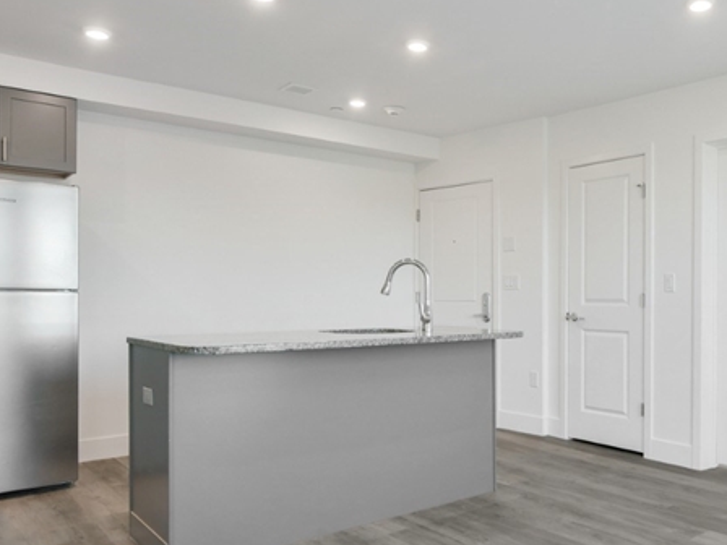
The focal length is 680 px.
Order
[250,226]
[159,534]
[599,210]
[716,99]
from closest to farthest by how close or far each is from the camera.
1. [159,534]
2. [716,99]
3. [599,210]
4. [250,226]

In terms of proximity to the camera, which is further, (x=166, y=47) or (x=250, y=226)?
(x=250, y=226)

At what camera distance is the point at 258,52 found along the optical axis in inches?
176

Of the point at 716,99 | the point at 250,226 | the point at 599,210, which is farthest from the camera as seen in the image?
the point at 250,226

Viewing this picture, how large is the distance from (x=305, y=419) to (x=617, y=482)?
2.00 meters

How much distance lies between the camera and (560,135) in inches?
212

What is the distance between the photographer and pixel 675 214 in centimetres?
438

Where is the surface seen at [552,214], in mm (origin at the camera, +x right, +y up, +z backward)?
(1591, 476, -5434)

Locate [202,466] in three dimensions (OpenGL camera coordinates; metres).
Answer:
(-0.63, -0.83, -3.06)

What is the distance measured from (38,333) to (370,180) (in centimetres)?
312

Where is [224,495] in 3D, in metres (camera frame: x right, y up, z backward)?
(-0.55, -0.98, -3.10)

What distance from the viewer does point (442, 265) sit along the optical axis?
6525 mm

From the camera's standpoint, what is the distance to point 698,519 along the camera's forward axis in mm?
3093

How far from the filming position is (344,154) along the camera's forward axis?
6420 mm

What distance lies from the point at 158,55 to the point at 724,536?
4.22 meters

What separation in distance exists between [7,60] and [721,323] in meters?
4.74

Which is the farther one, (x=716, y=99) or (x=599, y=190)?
(x=599, y=190)

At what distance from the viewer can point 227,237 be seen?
5822 mm

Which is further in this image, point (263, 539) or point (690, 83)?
point (690, 83)

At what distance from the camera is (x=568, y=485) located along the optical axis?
389cm

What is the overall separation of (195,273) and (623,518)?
3.73 meters

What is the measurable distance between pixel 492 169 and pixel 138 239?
9.26 ft

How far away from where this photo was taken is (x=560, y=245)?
17.6 feet
